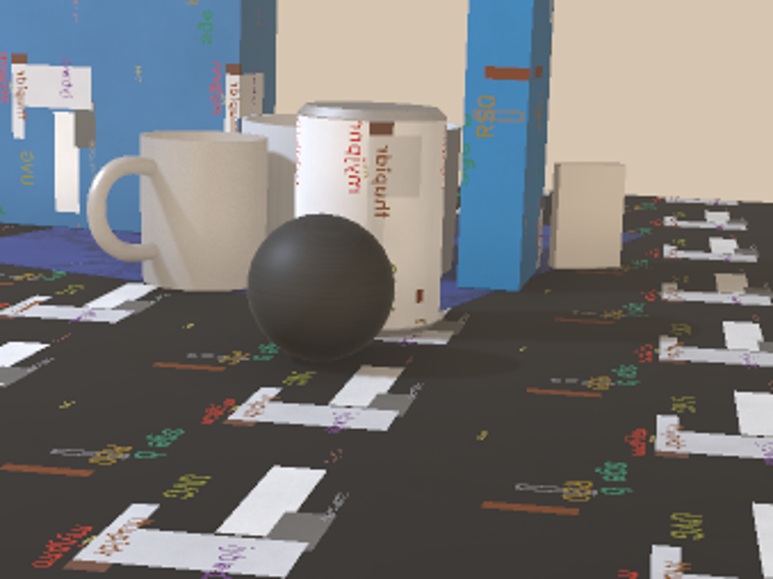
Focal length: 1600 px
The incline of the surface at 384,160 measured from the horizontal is 90 deg.
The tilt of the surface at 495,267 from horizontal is 90 deg.
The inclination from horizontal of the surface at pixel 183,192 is 89 deg.
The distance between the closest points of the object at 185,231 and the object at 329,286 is 14 cm.
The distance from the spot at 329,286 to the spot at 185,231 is 21 cm.
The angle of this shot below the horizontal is 10 deg.
